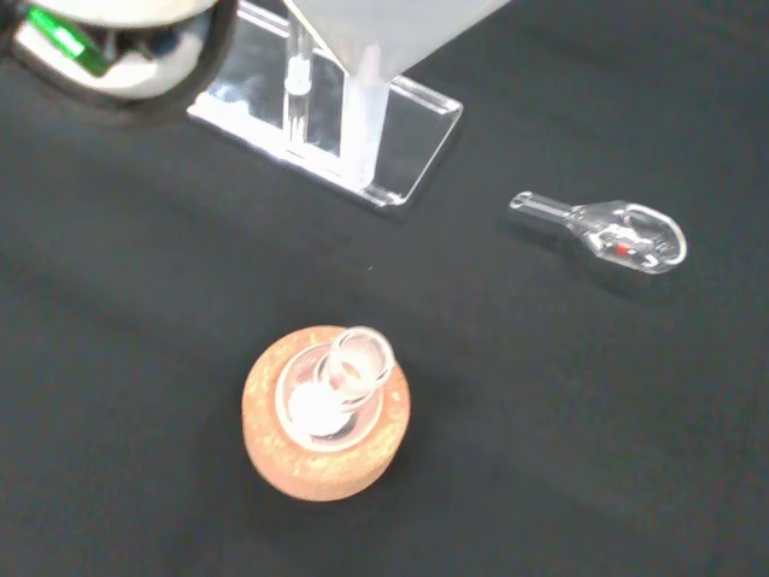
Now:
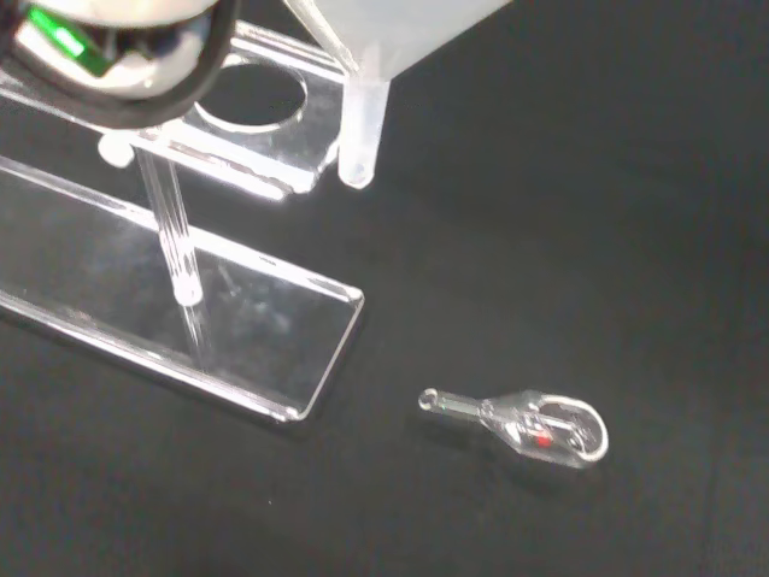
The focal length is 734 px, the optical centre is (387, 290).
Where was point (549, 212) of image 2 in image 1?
[637, 59]
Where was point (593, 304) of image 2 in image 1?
[675, 143]
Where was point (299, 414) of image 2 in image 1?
[398, 202]
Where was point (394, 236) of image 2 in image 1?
[490, 62]
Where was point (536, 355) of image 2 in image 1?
[619, 180]
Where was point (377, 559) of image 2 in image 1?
[468, 325]
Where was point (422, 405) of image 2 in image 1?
[513, 205]
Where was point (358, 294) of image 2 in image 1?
[457, 107]
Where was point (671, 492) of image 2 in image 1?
[736, 304]
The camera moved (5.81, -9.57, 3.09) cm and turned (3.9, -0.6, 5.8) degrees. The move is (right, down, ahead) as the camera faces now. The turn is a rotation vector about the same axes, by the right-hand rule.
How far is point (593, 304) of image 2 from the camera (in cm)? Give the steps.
In image 1: (675, 143)
Lens distortion: small
With the camera's turn undone = (675, 143) rotated by (-3.9, 0.6, -5.8) degrees = (667, 165)
Shift in y = 165 - 304 = -139 px
Pixels from centre = 165 - 290 = -125 px
Depth = (focal length * move down - pixels from centre * move ahead) / shift = (734 * (-9.57) - (-125) * 3.09) / (-139) = (-7024.38 - (-386.25)) / (-139) = -6638.13 / (-139) = 47.8 cm
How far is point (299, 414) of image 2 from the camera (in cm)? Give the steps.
In image 1: (398, 202)
Lens distortion: small
With the camera's turn undone = (398, 202) rotated by (-3.9, 0.6, -5.8) degrees = (399, 251)
Shift in y = 251 - 414 = -163 px
Pixels from centre = 251 - 290 = -39 px
Depth = (focal length * move down - pixels from centre * move ahead) / shift = (734 * (-9.57) - (-39) * 3.09) / (-163) = (-7024.38 - (-120.51)) / (-163) = -6903.87 / (-163) = 42.4 cm
